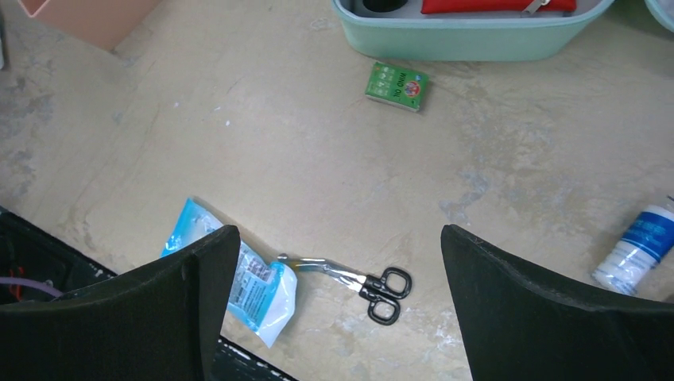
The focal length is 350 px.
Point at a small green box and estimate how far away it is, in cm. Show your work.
Pixel: (397, 85)
Edges: (370, 78), (423, 93)
Size in pixels = √((423 − 370)² + (93 − 78)²) = 55 px
Real size ≈ 5.5 cm
Depth = focal length × real size ÷ size in pixels = 350 × 5.5 ÷ 55 = 35.0 cm
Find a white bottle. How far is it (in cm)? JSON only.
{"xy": [644, 245], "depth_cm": 29.3}
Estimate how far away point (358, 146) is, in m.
0.368
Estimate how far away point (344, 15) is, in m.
0.288
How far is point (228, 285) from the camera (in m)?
0.135
